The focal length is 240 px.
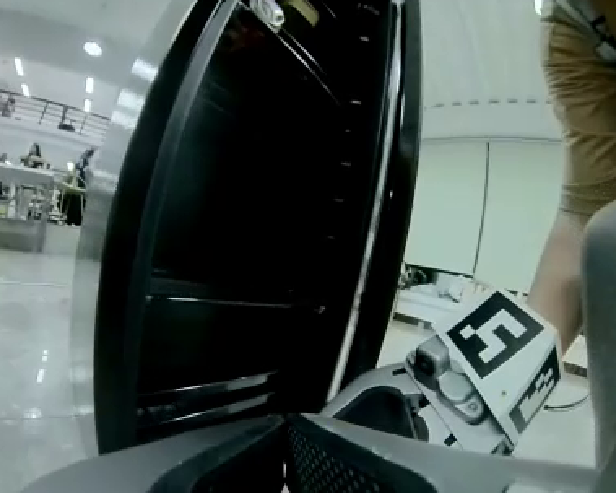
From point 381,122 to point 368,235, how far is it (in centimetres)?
20.9

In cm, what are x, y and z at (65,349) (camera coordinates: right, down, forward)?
(-65.5, 25.0, 44.6)

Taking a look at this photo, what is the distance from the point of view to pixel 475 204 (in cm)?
290.9

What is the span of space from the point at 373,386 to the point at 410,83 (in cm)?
52.0

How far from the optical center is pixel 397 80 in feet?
1.43

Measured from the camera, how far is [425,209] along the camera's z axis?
330.4 cm

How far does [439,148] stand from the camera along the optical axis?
128.84 inches

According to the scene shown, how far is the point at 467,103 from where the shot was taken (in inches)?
111.05

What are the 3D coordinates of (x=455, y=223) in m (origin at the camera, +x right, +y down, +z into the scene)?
(1.921, -0.343, 3.018)

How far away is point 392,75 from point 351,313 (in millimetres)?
459

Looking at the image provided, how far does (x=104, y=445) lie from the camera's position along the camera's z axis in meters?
0.12

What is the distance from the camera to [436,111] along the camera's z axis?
3111 millimetres

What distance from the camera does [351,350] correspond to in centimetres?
40.2

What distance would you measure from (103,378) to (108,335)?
0.112 ft

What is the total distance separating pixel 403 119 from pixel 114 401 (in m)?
0.55

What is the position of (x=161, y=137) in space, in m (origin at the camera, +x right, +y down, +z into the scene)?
(-0.104, -0.084, 0.160)

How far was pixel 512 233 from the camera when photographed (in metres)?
2.59
